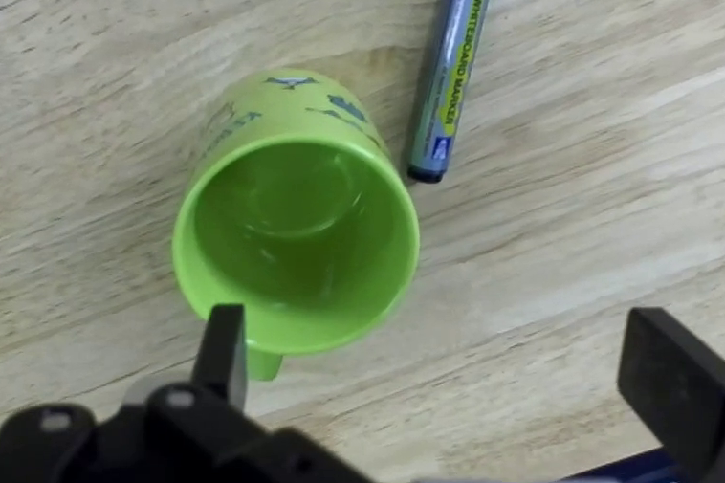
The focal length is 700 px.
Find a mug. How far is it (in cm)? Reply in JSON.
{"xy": [296, 222], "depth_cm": 32.9}
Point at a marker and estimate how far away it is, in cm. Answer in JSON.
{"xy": [450, 90], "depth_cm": 29.6}
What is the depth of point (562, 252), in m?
0.358
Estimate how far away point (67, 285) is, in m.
0.350
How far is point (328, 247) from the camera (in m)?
0.323
